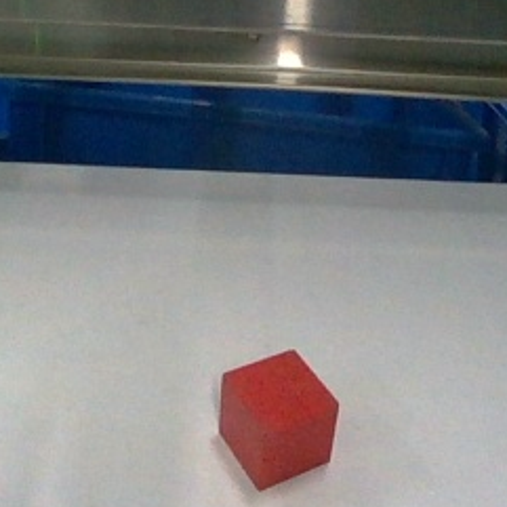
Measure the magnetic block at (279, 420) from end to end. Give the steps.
Actual size ≈ 4.8 cm
Endpoints: (254, 361), (302, 471)
Size in the image = √((302 − 254)² + (471 − 361)²) = 120 px
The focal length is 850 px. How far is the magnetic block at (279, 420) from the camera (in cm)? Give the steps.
Distance from the camera = focal length × actual size / size in the image = 850 × 4.8 / 120 = 34.0 cm
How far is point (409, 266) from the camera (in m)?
0.481
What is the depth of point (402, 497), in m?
0.339
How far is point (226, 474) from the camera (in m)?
0.347
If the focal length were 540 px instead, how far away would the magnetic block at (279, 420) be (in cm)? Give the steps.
Distance from the camera = focal length × actual size / size in the image = 540 × 4.8 / 120 = 21.6 cm
